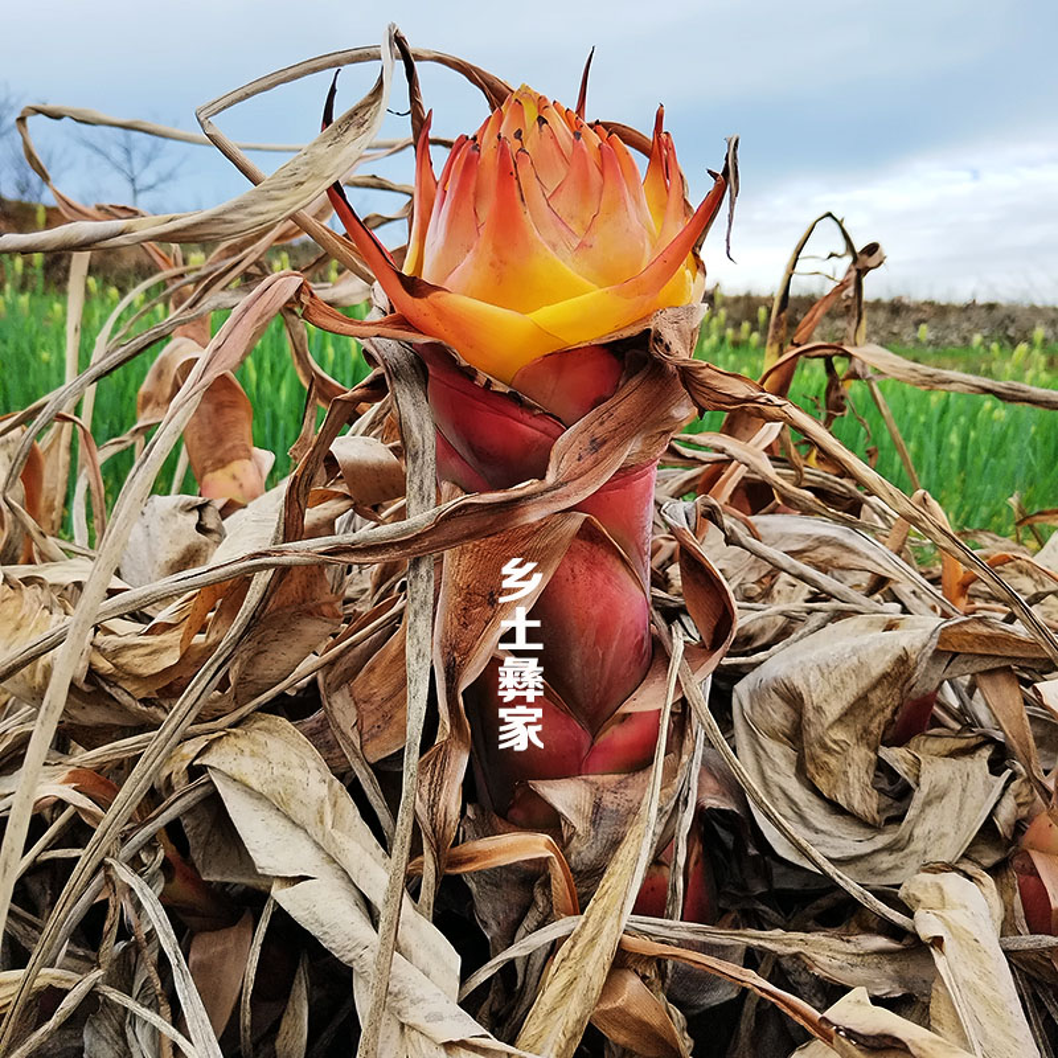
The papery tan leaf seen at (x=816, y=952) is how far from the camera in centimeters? 102.3
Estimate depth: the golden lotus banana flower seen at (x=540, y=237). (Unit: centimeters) 86.1
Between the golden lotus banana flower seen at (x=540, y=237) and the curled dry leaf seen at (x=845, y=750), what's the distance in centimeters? 47.4
